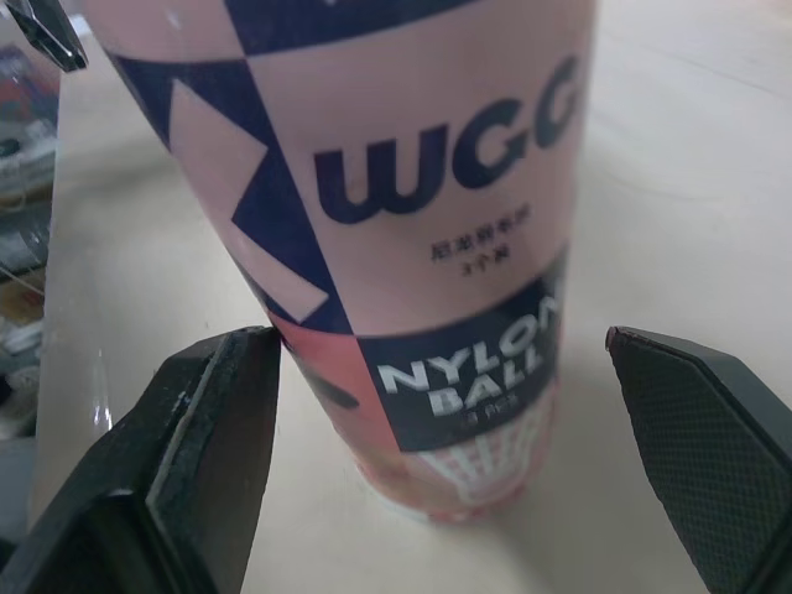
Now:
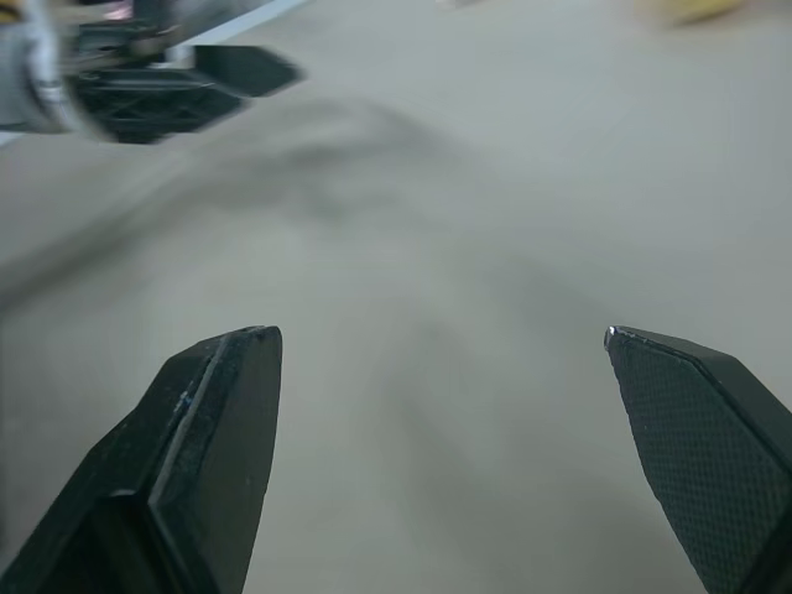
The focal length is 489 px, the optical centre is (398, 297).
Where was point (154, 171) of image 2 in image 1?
hidden
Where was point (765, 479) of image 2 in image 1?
on the gripper
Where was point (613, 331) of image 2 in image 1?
on the gripper
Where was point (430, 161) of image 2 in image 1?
hidden
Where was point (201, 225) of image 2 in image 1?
hidden
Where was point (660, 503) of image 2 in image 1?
on the gripper
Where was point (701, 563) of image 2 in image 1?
on the gripper
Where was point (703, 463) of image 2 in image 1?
on the gripper
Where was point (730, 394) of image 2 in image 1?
on the gripper
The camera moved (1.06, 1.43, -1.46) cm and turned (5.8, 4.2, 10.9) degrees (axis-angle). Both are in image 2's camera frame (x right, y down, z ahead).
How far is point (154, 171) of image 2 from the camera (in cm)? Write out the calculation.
Match in image 1: hidden, so can't triangulate
Depth ≈ 34.7 cm
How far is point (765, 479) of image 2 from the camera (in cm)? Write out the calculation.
Match in image 1: it moves with the camera, so can't triangulate
Depth ≈ 5.9 cm
